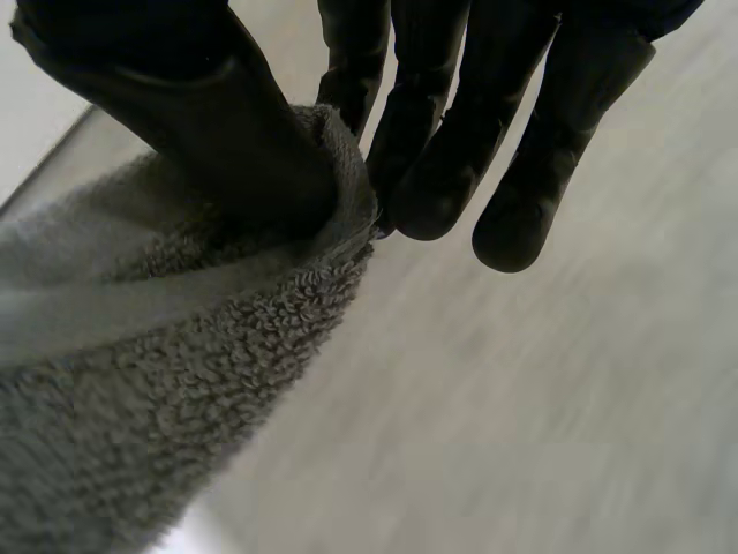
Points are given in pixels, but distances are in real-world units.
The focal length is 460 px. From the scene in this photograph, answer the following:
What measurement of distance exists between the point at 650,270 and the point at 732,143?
184 mm

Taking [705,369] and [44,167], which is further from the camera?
[44,167]

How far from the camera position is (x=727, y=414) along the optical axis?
18.12 inches

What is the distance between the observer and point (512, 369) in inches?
20.57

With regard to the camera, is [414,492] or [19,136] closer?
[414,492]

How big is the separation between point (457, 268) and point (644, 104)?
12.36 inches

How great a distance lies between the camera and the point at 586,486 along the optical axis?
1.554 ft

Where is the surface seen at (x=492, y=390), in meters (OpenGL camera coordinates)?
(0.147, -0.135, -0.522)

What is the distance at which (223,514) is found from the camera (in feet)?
1.842

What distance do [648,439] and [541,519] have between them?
141 millimetres

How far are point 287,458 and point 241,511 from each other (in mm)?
86

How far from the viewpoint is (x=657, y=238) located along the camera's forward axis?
523mm

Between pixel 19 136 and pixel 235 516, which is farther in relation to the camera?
pixel 19 136

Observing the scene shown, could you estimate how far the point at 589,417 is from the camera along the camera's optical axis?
0.490 meters

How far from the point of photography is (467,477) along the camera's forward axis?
505 mm

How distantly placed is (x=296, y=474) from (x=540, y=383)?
30.9cm

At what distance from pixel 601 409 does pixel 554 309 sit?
0.118m

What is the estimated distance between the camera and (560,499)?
476 mm

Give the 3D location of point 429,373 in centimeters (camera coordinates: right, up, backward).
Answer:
(7.7, -12.0, -54.5)

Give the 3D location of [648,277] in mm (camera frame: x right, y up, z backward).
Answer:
(323, -5, -514)

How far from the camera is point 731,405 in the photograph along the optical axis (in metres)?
0.461
